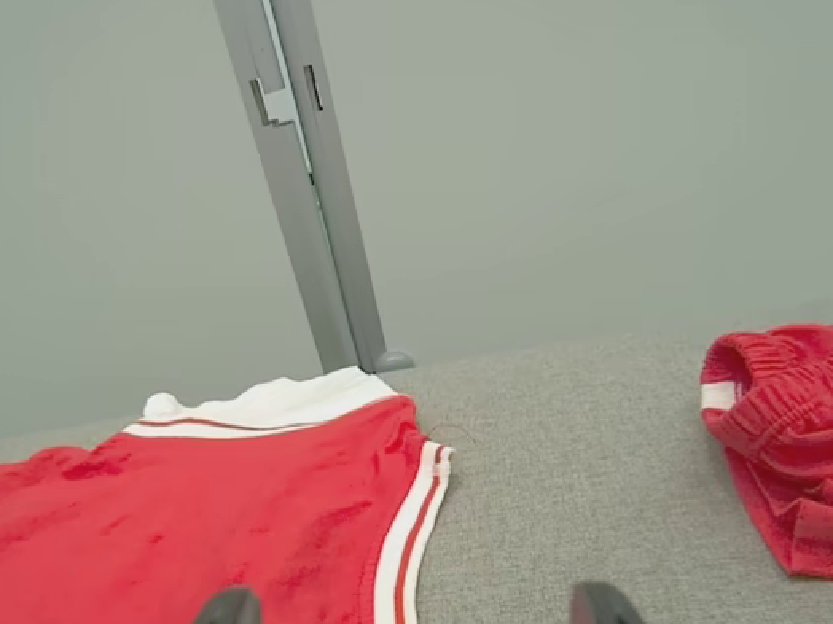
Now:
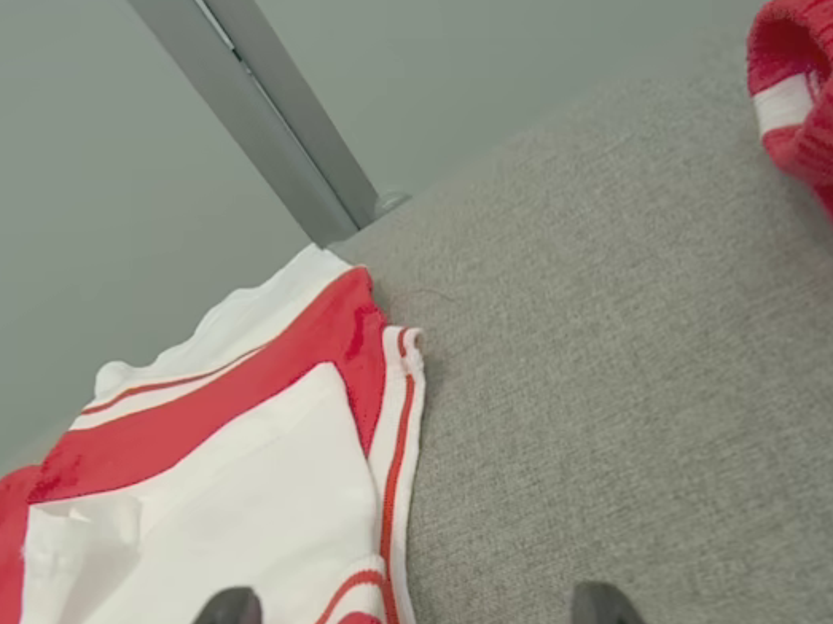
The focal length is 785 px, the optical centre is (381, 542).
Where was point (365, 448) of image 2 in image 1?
[392, 513]
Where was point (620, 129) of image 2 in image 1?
[608, 372]
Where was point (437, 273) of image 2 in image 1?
[460, 419]
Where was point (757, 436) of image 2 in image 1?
[661, 575]
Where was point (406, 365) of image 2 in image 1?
[437, 469]
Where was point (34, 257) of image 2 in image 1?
[79, 286]
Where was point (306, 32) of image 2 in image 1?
[377, 211]
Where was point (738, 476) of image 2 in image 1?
[645, 594]
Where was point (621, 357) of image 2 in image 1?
[585, 509]
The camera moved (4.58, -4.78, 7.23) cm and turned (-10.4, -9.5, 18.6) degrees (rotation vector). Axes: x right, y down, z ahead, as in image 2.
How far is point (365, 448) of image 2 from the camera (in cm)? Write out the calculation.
Same point in image 1: (392, 513)
Lens distortion: small
With the camera's turn undone = (392, 513) rotated by (10.4, 9.5, -18.6) degrees = (490, 345)
Shift in x = 490 - 365 = 125 px
Pixels from centre = 490 - 381 = 109 px
Depth = (focal length * move right - pixels from centre * move ahead) / shift = (785 * 4.58 - 109 * 7.23) / 125 = (3595.3 - 788.07) / 125 = 2807.23 / 125 = 22.5 cm
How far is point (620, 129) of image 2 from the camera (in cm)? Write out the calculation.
Same point in image 1: (608, 372)
Lens distortion: small
With the camera's turn undone = (608, 372) rotated by (10.4, 9.5, -18.6) degrees = (675, 105)
Shift in x = 675 - 620 = 55 px
Pixels from centre = 675 - 381 = 294 px
Depth = (focal length * move right - pixels from centre * move ahead) / shift = (785 * 4.58 - 294 * 7.23) / 55 = (3595.3 - 2125.62) / 55 = 1469.68 / 55 = 26.7 cm
